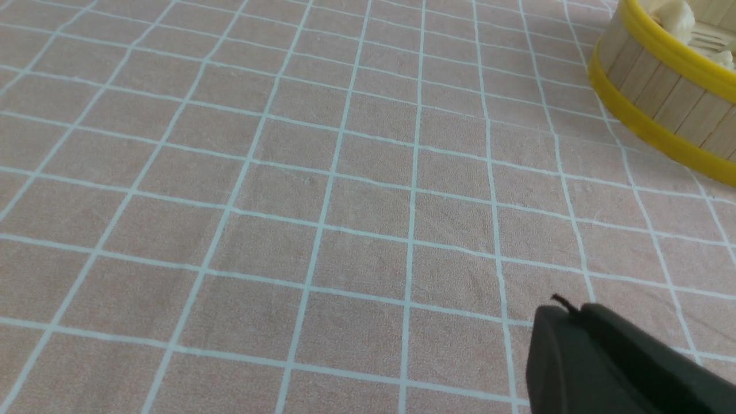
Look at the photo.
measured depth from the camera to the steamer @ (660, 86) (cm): 35.7
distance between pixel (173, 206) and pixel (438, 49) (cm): 25.5
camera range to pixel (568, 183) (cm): 32.8
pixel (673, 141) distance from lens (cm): 36.2
